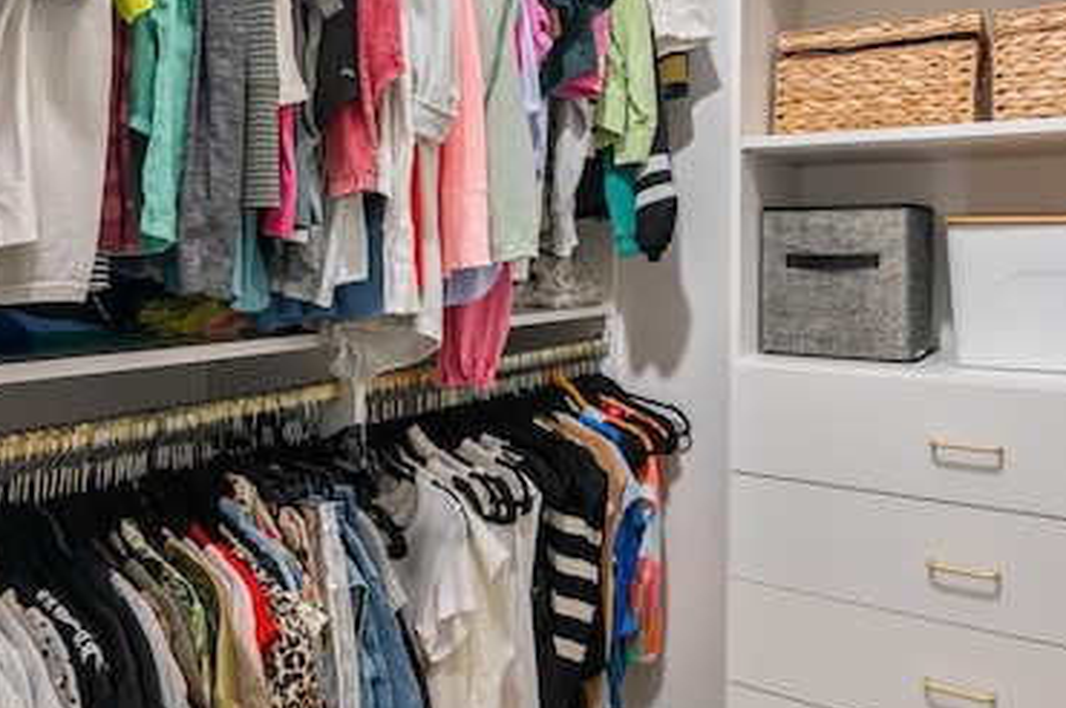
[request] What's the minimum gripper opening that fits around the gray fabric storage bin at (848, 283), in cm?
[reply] approx. 25 cm
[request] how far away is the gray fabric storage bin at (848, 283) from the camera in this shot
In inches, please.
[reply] approx. 66 in
